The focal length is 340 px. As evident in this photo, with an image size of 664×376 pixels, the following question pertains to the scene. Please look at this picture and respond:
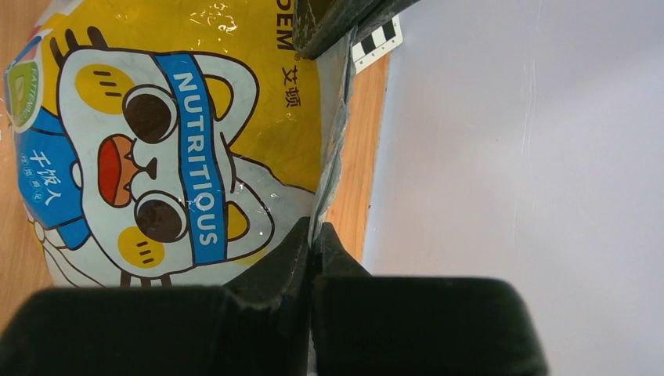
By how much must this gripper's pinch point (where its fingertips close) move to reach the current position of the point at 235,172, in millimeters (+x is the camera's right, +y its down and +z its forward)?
(-37, -24, 3)

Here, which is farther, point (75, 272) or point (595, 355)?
point (595, 355)

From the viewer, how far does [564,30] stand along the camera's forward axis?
1.553 feet

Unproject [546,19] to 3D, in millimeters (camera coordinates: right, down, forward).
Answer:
(320, -244, 488)

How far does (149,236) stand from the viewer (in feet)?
0.525

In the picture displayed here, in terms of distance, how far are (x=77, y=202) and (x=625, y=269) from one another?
0.546 meters

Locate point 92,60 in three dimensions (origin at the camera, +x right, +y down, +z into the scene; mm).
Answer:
(-100, -53, 140)

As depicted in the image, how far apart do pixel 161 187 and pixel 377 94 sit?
512 millimetres

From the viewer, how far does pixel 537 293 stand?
456 mm

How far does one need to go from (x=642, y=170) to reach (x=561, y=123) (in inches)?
4.20

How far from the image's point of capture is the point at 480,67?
1.773 feet

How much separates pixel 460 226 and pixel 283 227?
44.2cm

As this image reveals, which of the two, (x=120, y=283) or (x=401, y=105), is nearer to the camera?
(x=120, y=283)

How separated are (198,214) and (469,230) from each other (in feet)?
1.525

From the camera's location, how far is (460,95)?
0.556 m

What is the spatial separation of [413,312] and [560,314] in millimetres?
526

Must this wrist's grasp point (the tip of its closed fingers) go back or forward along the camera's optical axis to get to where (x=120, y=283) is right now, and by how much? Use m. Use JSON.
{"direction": "forward", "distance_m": 0.020}

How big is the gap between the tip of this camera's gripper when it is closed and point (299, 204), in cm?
1.3

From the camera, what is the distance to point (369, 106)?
592mm

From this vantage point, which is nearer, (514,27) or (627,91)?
(627,91)

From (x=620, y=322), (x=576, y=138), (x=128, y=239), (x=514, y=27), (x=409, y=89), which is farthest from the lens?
(x=409, y=89)

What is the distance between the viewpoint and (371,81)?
1.938ft

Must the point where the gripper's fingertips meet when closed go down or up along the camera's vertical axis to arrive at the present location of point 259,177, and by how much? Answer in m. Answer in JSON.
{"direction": "up", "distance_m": 0.022}

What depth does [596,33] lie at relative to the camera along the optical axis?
1.475 feet

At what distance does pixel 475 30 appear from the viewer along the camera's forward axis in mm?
554

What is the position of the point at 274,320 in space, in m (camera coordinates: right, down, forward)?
(-0.008, 0.019, 0.047)

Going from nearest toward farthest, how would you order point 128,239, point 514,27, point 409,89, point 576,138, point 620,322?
point 128,239 < point 620,322 < point 576,138 < point 514,27 < point 409,89
